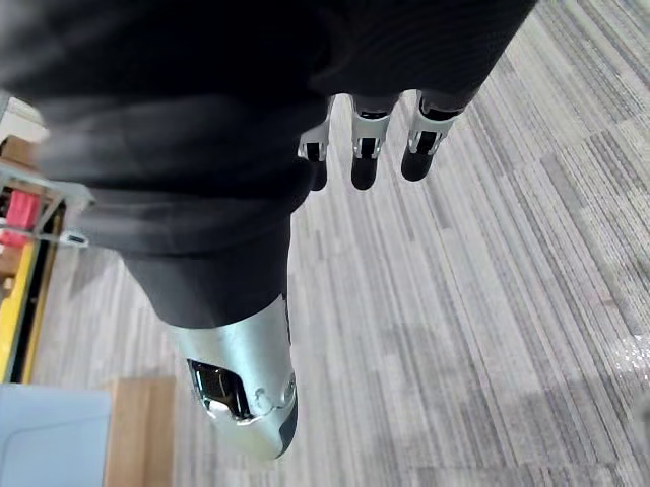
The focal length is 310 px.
How far back from the lens is point (231, 383)? I need it in meters. Roughly is fine. Answer in JSON.

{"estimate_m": 0.07}

What's the depth of point (147, 164) in this frame? I need it in meters. Roughly is fine. Answer in JSON.

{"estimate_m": 0.05}

Compared with point (361, 397), is point (566, 190) farther from the camera? Answer in JSON.

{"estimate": false}

Let me know the depth of point (562, 45). I need it in meters. Roughly is fine. Answer in JSON.

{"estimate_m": 0.57}

What is the direct line distance between point (147, 164) and point (312, 100)? I need it in meters. Roughly is fine. Answer in JSON.

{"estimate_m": 0.03}

Work out how far point (312, 100) is from the camera's viewpoint. I need it in meters. Roughly is fine. Answer in JSON.

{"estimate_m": 0.06}

